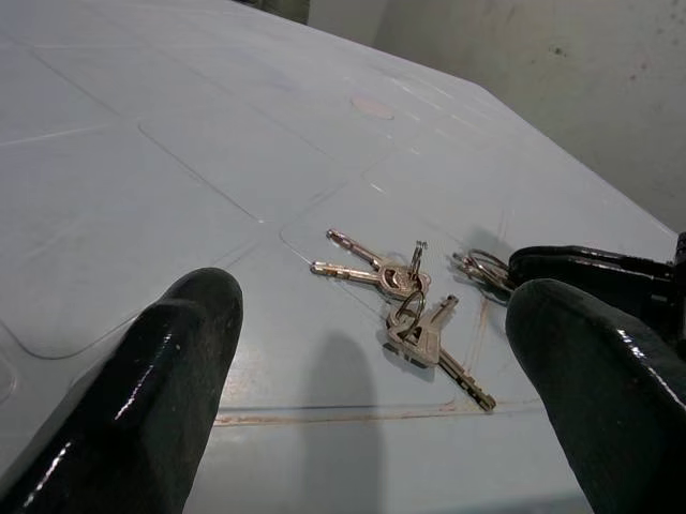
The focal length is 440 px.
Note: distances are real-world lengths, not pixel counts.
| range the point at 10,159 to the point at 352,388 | 17.2 centimetres |
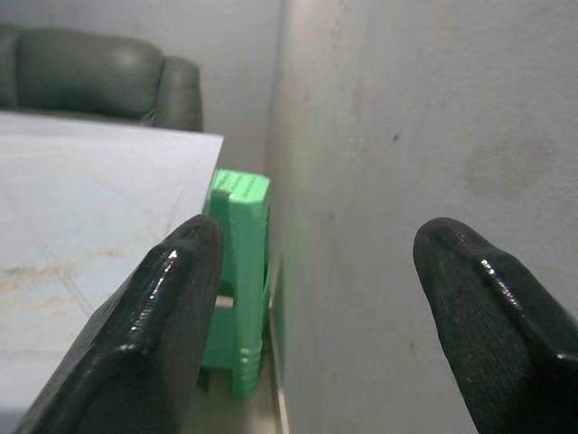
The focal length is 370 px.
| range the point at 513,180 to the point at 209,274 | 22.9 centimetres |
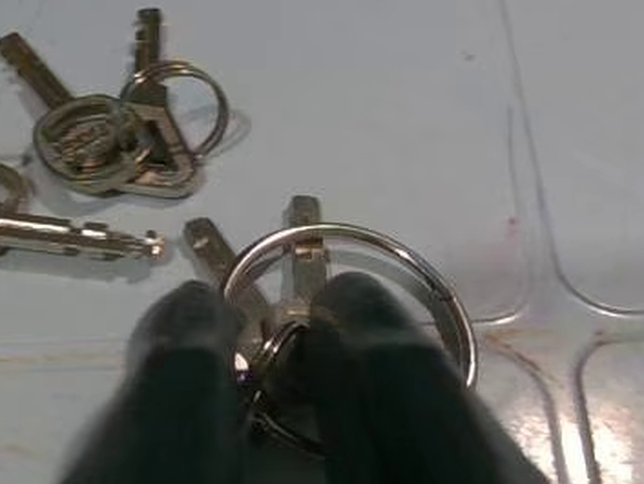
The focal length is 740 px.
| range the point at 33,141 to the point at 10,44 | 3.8 centimetres |
